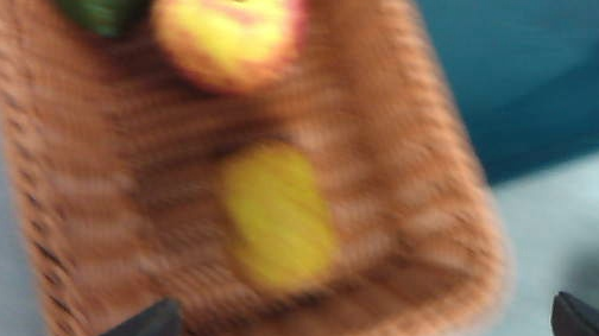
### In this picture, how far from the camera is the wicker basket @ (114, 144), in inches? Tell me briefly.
The z-distance from the camera to the wicker basket @ (114, 144) is 10.9 in.

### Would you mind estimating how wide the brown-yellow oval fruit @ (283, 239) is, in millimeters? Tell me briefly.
The brown-yellow oval fruit @ (283, 239) measures 46 mm across.

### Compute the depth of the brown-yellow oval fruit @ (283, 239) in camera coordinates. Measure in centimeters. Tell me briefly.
In camera coordinates, the brown-yellow oval fruit @ (283, 239) has a depth of 24.3 cm.

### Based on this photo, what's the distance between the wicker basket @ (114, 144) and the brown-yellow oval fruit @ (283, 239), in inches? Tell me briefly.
distance from the wicker basket @ (114, 144) to the brown-yellow oval fruit @ (283, 239) is roughly 4.2 in

